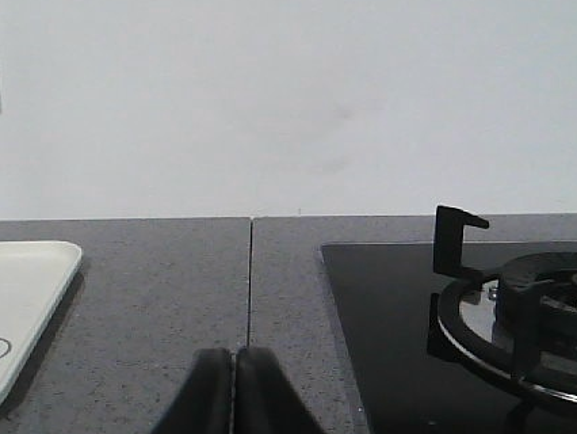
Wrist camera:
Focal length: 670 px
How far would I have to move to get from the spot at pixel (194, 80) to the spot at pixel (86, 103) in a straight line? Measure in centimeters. roughly 11 cm
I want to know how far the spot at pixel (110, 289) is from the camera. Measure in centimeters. Looks like 50 cm.
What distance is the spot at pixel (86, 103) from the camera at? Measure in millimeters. About 647 mm from the camera.
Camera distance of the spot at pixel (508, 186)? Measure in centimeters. Around 71 cm.
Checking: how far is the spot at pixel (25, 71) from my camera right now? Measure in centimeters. The camera is 63 cm from the spot at pixel (25, 71).
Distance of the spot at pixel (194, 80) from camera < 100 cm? yes
